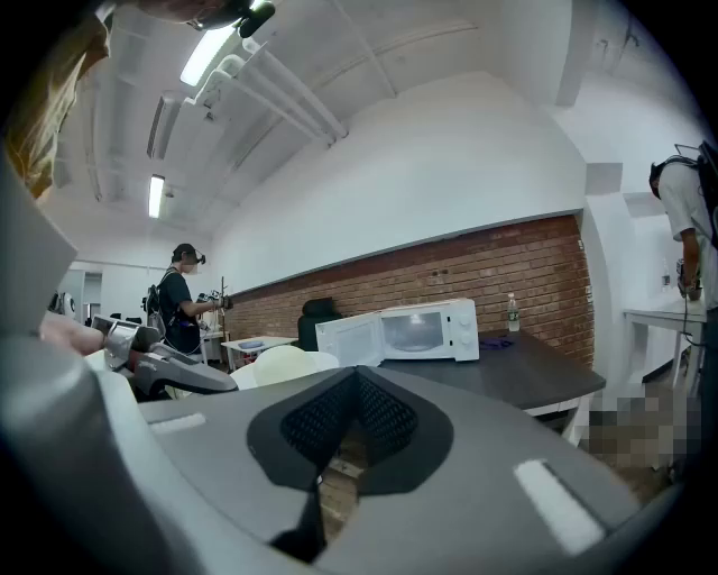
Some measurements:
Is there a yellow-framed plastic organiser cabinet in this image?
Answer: no
Let me know the depth of the microwave oven. Tell me briefly.
Answer: Looks like 0.80 m.
